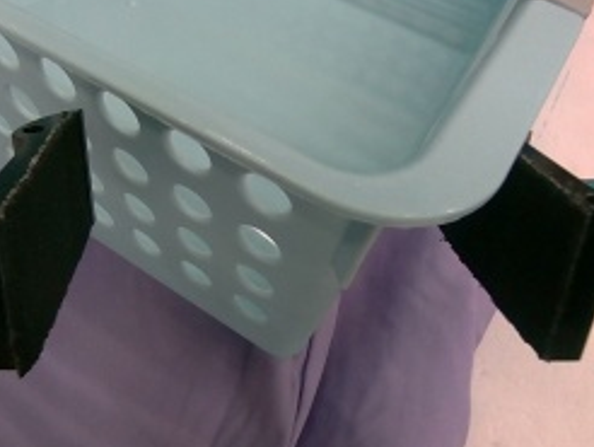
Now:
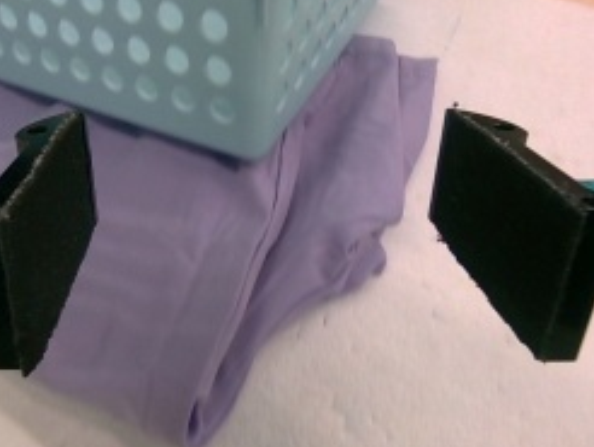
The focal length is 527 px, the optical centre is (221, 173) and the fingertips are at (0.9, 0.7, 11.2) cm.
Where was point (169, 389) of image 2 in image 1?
out of view
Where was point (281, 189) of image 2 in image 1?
[308, 382]
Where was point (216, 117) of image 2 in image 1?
[241, 308]
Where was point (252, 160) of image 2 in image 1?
[275, 359]
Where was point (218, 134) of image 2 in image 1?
[240, 321]
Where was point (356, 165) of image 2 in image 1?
[408, 355]
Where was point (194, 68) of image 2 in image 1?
[219, 259]
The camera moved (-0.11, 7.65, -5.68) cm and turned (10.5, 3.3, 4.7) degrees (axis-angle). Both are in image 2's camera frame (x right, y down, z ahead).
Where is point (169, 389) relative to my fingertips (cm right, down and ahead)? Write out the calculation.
Match in image 1: out of view, so can't triangulate
Depth ≈ 15.3 cm
Right of the camera = (x - centre x) × depth / focal length = (169 - 221) × 15.3 / 527 = -1.5 cm
Down from the camera = (y - centre y) × depth / focal length = (389 - 173) × 15.3 / 527 = 6.3 cm
Offset = (right, down, depth) - fingertips = (-1.5, 6.3, 15.3) - (0.9, 0.7, 11.2) = (-2.4, 5.6, 4.1) cm
Between the fingers? no
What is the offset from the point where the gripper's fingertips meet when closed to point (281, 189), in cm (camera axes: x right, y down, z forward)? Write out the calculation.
Match in image 1: (308, 382)
Lens distortion: small
With the camera's turn undone = (308, 382) rotated by (-10.5, -3.3, -4.7) degrees = (306, 494)
Disparity in y = 494 - 189 = 305 px
Pixels from centre = 494 - 173 = 321 px
Depth = (focal length × move down - pixels from centre × move ahead) / disparity = (527 × 7.65 - 321 × (-5.68)) / 305 = (4031.55 - (-1823.28)) / 305 = 5854.83 / 305 = 19.2 cm
Right of the camera = (x - centre x) × depth / focal length = (281 - 221) × 19.2 / 527 = 2.2 cm
Down from the camera = (y - centre y) × depth / focal length = (189 - 173) × 19.2 / 527 = 0.6 cm
Offset = (right, down, depth) - fingertips = (2.2, 0.6, 19.2) - (0.9, 0.7, 11.2) = (1.3, -0.1, 8.0) cm
Between the fingers? no
